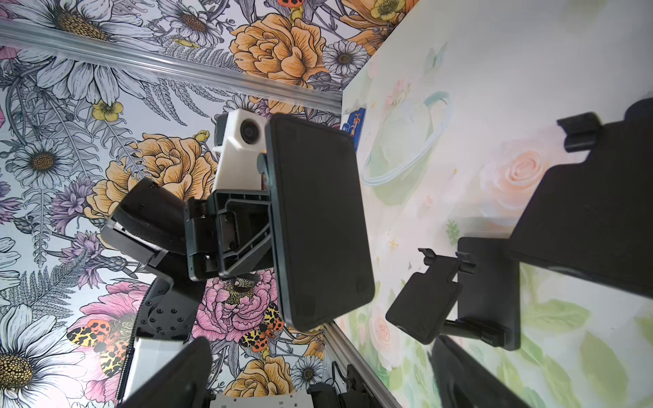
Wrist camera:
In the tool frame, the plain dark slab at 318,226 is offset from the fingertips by 0.00 m left, 0.02 m up and 0.06 m forward.
